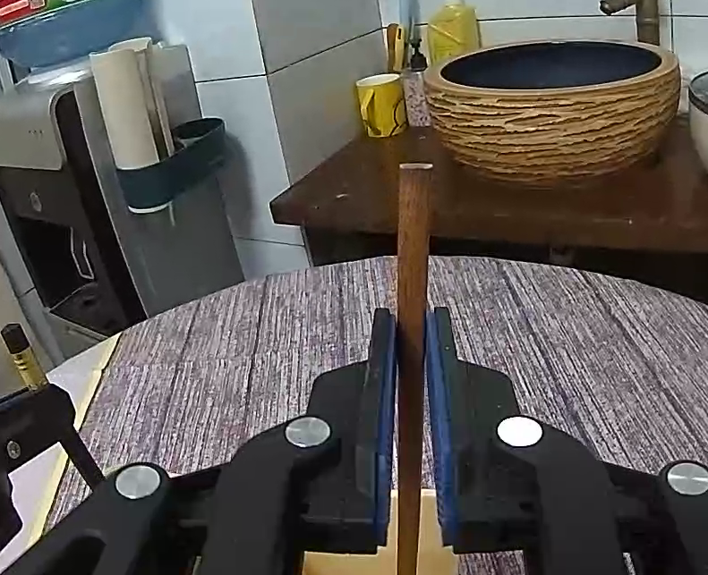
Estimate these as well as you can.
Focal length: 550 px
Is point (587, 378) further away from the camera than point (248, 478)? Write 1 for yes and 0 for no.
1
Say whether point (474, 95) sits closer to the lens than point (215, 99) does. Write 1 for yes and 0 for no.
1
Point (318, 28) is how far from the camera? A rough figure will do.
It's 0.88 m away.
